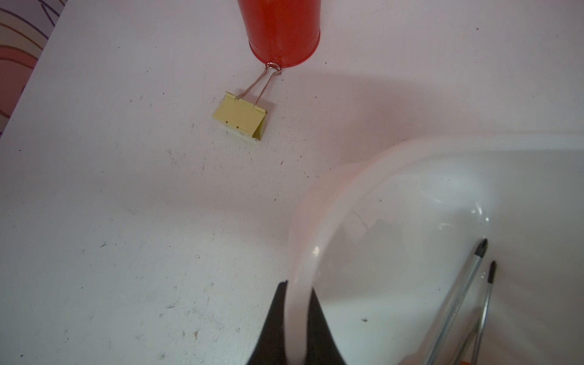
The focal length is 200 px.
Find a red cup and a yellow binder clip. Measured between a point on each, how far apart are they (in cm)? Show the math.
Red cup: pixel (283, 23), depth ≈ 20.6 cm
Yellow binder clip: pixel (240, 116), depth ≈ 21.3 cm
Difference across the image ≈ 9.7 cm
Depth difference = 21.3 - 20.6 = 0.7 cm
Distance = sqrt(difference across the image^2 + depth difference^2) = sqrt(9.7^2 + 0.7^2) = 9.7 cm
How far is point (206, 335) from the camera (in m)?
0.188
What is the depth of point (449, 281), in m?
0.153
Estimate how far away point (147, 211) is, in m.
0.220
